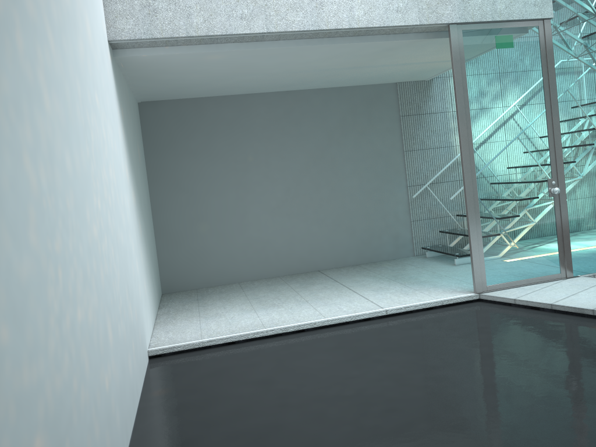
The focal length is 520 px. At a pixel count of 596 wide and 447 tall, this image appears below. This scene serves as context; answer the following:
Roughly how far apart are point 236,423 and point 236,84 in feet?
11.2

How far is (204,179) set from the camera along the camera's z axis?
17.9 feet

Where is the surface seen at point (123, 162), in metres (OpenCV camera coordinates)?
(-1.14, -0.28, 3.36)

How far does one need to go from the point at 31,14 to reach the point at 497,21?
11.3 ft

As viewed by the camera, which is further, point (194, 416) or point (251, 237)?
point (251, 237)

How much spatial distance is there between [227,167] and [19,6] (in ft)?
13.5

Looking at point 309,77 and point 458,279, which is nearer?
point 458,279

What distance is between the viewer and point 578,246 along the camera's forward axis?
4.13m

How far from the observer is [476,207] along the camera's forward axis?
3932 millimetres

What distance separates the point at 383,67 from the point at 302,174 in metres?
1.45

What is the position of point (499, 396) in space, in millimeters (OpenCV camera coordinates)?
(908, 860, 2330)

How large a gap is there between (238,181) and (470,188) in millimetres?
2532

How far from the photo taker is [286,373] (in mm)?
2905

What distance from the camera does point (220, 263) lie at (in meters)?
5.51

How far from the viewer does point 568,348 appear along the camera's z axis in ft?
9.17

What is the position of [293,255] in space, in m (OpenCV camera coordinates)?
(-0.05, 0.55, 5.67)

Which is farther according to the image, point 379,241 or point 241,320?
point 379,241

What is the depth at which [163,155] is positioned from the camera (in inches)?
211

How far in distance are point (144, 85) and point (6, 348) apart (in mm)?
3888

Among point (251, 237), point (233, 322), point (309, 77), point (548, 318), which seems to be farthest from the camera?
point (251, 237)

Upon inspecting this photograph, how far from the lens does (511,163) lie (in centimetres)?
399

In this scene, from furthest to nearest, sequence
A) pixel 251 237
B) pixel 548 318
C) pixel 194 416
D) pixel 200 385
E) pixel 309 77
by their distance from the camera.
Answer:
pixel 251 237 → pixel 309 77 → pixel 548 318 → pixel 200 385 → pixel 194 416

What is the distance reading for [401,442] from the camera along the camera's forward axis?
2025mm
